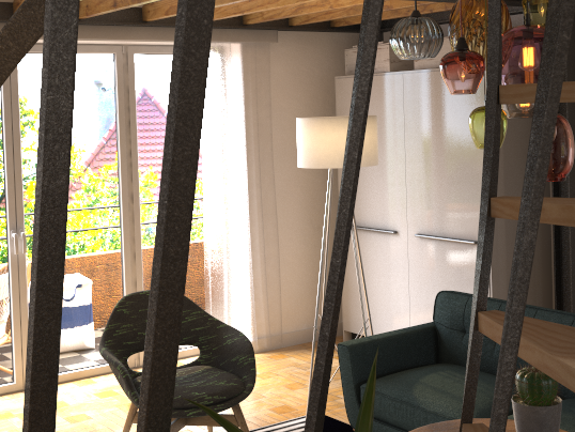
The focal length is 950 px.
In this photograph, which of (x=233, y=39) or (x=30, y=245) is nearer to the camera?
(x=30, y=245)

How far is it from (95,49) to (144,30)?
39 cm

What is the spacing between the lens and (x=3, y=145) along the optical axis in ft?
19.9

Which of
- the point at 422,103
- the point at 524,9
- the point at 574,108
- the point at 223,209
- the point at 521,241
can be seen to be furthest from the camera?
the point at 223,209

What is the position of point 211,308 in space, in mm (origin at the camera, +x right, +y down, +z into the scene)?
(-536, 644, 6721)

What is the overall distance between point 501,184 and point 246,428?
91.4 inches

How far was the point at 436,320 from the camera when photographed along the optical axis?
5081 millimetres

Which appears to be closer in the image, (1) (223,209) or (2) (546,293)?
(2) (546,293)

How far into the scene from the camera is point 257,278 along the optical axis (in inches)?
273

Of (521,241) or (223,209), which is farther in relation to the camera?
(223,209)

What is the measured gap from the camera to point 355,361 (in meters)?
4.77

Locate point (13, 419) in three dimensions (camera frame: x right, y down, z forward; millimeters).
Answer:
(-1611, 1190, 5680)

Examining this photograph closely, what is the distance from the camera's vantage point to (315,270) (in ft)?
23.9

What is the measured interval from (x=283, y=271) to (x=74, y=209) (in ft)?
5.42

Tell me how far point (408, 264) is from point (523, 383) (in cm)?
339

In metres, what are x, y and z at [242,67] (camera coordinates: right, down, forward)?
(-0.33, -1.06, 6.72)

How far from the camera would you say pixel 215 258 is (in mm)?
6712

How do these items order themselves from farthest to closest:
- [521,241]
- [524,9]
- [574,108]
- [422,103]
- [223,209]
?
1. [223,209]
2. [422,103]
3. [574,108]
4. [524,9]
5. [521,241]

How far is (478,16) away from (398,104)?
128 inches

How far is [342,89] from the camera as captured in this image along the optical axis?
6.93 meters

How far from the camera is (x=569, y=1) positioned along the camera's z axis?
0.93 m

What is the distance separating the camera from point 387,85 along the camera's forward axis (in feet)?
21.4

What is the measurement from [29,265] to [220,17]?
2043 mm
